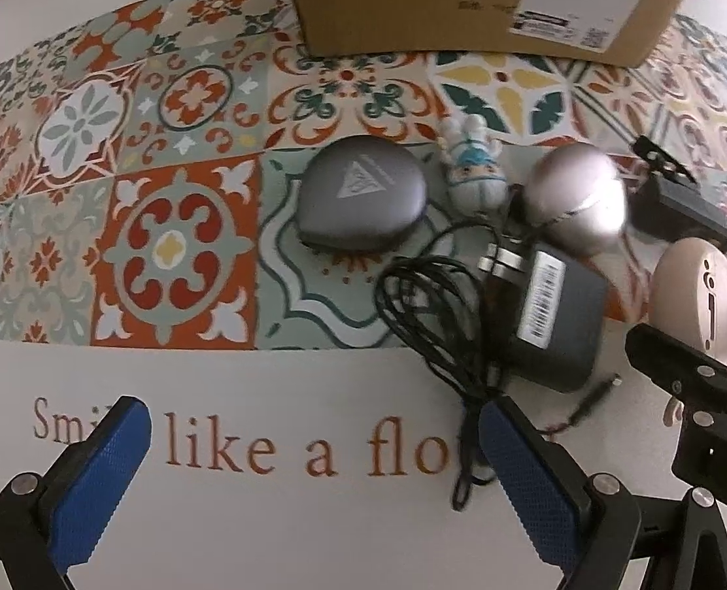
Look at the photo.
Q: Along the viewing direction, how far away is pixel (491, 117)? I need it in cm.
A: about 20.0cm
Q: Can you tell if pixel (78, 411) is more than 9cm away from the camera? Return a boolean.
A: true
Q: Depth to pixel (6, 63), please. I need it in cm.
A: about 24.2cm
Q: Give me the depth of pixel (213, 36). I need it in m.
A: about 0.222m
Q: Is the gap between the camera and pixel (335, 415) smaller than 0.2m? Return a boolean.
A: true
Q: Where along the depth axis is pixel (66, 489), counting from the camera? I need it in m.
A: about 0.058m
